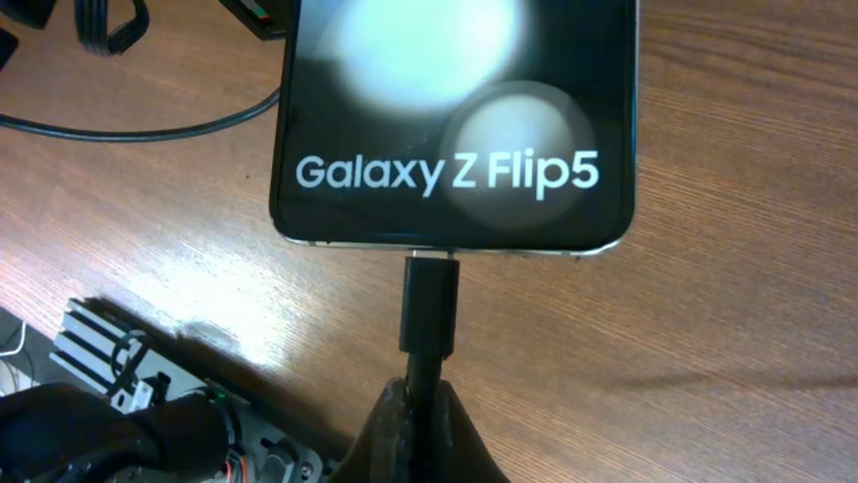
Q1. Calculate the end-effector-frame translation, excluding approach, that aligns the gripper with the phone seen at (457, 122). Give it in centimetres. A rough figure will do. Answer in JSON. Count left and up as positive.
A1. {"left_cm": -1, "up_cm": 6}

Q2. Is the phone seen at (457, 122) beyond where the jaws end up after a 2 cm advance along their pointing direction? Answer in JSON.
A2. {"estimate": false}

